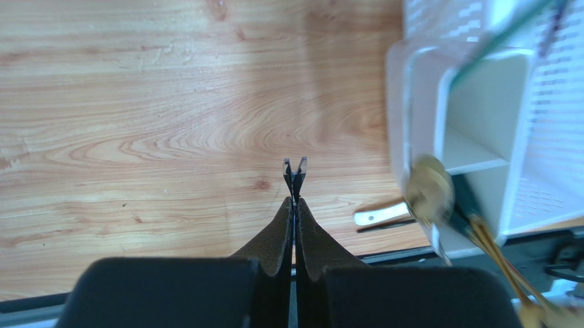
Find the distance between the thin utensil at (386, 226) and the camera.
~356 millimeters

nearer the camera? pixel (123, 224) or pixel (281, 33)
pixel (281, 33)

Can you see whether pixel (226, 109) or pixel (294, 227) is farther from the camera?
pixel (226, 109)

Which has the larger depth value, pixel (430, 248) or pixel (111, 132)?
pixel (430, 248)

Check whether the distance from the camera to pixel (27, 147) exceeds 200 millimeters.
yes

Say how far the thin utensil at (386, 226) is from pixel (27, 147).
~367 millimeters

